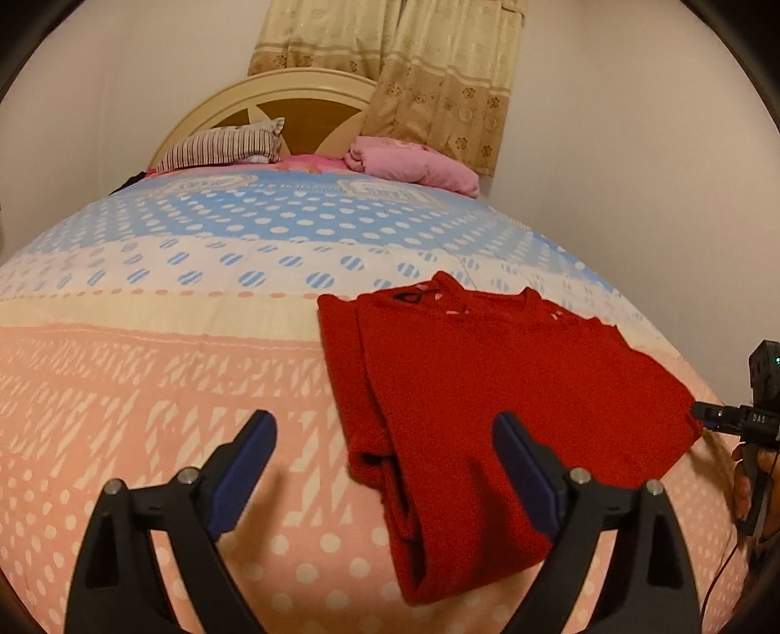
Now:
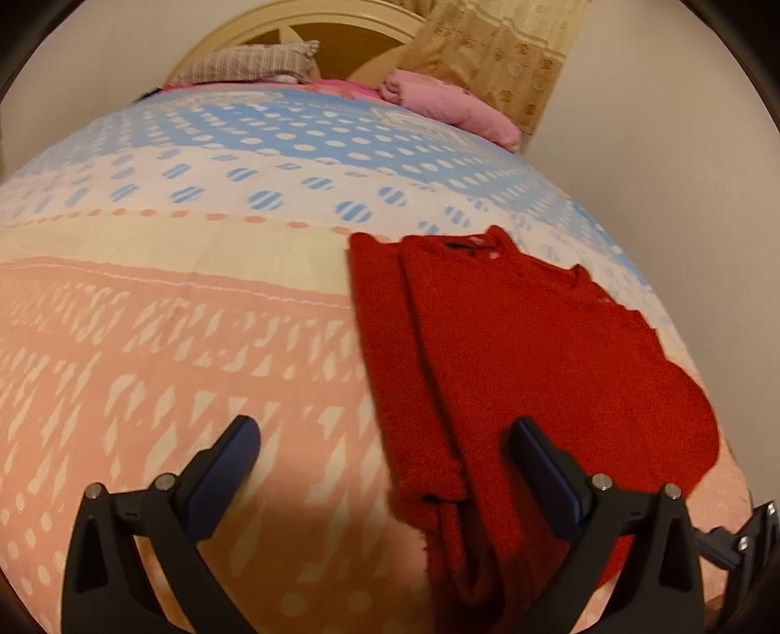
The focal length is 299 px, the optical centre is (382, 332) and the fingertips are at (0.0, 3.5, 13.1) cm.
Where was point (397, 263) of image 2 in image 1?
[354, 315]
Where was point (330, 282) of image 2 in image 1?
[304, 333]
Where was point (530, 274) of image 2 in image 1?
[474, 307]
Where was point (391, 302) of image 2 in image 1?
[349, 342]
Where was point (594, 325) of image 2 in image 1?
[545, 339]
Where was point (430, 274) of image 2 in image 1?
[375, 319]
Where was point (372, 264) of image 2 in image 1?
[334, 317]
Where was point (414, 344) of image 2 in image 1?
[365, 372]
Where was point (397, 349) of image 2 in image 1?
[354, 374]
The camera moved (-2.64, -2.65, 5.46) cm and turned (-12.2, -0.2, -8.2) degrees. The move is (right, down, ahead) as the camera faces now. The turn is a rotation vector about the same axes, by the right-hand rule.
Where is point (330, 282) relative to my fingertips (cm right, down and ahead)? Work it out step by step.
Match in image 1: (304, 333)
Lens distortion: small
Without the rotation = (304, 333) rotated by (12.2, 0.2, 8.2) degrees = (308, 257)
Disparity in y = 257 - 282 = -25 px
Pixels from centre = 257 - 332 = -75 px
Depth = (focal length * move down - pixels from centre * move ahead) / disparity = (299 * (-2.65) - (-75) * 5.46) / (-25) = (-792.35 - (-409.5)) / (-25) = -382.85 / (-25) = 15.3 cm
Right of the camera = (x - centre x) * depth / focal length = (330 - 382) * 15.3 / 299 = -2.7 cm
Down from the camera = (y - centre y) * depth / focal length = (282 - 332) * 15.3 / 299 = -2.6 cm
From the fingertips = (right, down, depth) - fingertips = (-2.7, -2.6, 15.3) - (0.0, 3.5, 13.1) = (-2.7, -6.1, 2.2) cm
Would closing now pinch that exact spot? no
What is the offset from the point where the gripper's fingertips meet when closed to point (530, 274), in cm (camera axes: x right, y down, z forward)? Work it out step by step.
Match in image 1: (474, 307)
Lens distortion: too large to triangulate
Depth by eye: about 23.0 cm
Right of the camera: about 12.6 cm
Down from the camera: about -4.9 cm
From the fingertips = (right, down, depth) - fingertips = (12.6, -4.9, 23.0) - (0.0, 3.5, 13.1) = (12.6, -8.4, 9.9) cm
Would closing now pinch that exact spot? no
